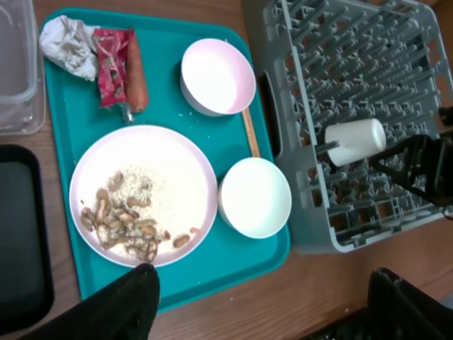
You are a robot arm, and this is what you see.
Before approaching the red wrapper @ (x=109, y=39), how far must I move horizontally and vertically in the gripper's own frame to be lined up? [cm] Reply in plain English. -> It's 20.7 cm left and 5.2 cm up in the gripper's frame.
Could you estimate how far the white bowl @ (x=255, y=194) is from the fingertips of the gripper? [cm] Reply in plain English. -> That's about 38.6 cm.
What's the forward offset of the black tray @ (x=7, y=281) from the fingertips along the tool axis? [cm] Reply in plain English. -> About 16.9 cm, forward only.
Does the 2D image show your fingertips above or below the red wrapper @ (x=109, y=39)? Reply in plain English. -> The fingertips appear below the red wrapper @ (x=109, y=39) in the 2D image.
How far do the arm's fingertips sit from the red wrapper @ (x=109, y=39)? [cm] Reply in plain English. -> Distance is 42.8 cm.
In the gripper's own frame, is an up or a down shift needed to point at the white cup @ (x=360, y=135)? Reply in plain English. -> In the end effector's frame, pointing straight at the white cup @ (x=360, y=135) requires the gripper to move down.
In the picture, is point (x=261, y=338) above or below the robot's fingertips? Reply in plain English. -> In the picture, point (x=261, y=338) is below the robot's fingertips.
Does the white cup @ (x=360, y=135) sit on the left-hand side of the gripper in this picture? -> no
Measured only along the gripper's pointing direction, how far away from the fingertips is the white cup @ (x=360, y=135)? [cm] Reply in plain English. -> 37.2 cm along the approach axis.
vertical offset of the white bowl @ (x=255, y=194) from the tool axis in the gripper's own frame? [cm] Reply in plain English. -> The up/down offset of the white bowl @ (x=255, y=194) from the tool axis, in gripper coordinates, is 17.2 cm down.
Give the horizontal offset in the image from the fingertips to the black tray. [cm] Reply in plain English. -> Just about 27.7 cm left.
